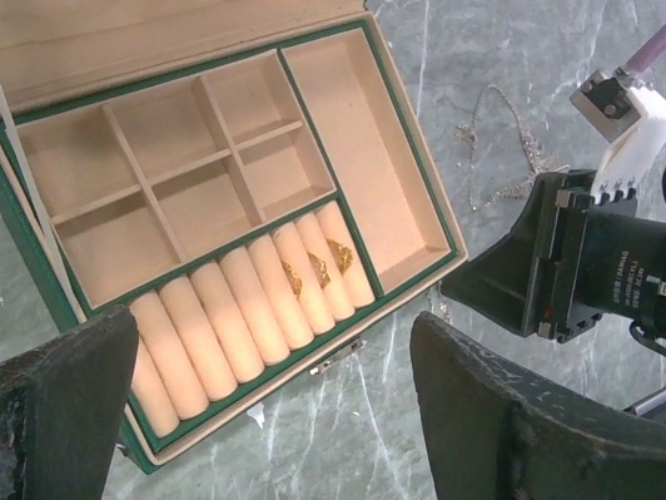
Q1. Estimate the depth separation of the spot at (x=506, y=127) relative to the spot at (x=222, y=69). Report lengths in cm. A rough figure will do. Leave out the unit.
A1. 21

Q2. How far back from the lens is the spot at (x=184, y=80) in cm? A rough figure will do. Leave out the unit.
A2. 26

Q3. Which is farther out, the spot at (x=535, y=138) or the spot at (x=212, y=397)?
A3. spot at (x=535, y=138)

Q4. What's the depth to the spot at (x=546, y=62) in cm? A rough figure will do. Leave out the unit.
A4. 53

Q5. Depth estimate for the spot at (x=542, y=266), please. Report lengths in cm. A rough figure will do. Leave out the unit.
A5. 33

